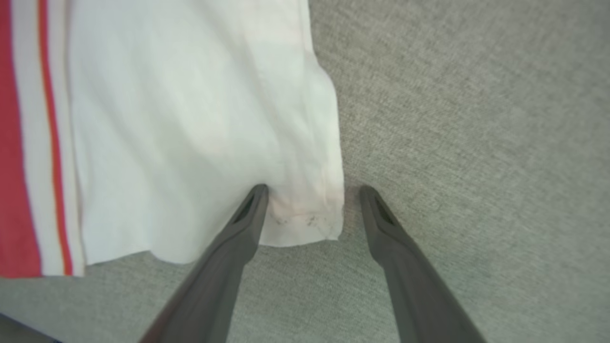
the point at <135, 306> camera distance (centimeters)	13.2
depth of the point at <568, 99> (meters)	0.087
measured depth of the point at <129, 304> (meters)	0.132
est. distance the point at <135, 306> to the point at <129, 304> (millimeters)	3
